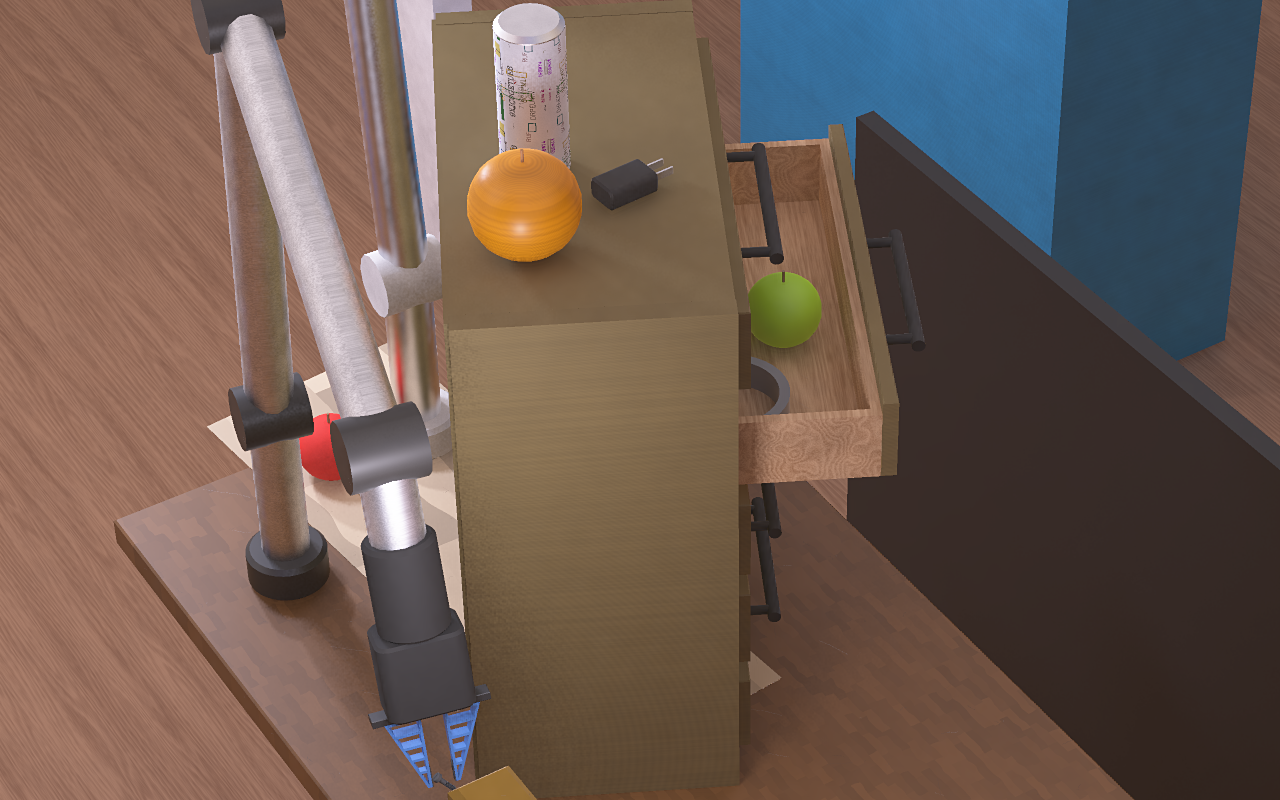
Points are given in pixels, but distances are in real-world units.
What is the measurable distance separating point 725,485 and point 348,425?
0.322m

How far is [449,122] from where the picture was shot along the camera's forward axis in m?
2.656

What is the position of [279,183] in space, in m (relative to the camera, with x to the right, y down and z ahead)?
(-0.259, -0.155, 2.477)

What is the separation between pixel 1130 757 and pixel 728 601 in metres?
0.755

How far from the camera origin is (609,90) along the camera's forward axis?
2.686 m

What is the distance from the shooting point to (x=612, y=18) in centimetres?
276.6

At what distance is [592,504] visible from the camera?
8.412 feet

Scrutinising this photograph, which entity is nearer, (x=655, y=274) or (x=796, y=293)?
(x=655, y=274)

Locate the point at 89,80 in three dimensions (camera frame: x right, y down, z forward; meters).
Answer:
(-0.762, -0.442, 4.775)

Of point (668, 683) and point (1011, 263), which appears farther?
point (1011, 263)

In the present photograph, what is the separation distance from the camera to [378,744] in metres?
2.806

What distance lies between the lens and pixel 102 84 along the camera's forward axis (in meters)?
4.767

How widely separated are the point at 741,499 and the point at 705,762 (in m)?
0.249

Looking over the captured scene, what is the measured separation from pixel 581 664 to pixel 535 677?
0.123 ft

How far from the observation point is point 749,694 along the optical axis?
2734 mm

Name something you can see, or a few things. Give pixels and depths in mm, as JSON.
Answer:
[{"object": "can", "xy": [532, 80], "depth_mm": 2522}]

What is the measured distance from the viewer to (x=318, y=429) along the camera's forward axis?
303.4 centimetres

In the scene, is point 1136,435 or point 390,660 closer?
point 390,660
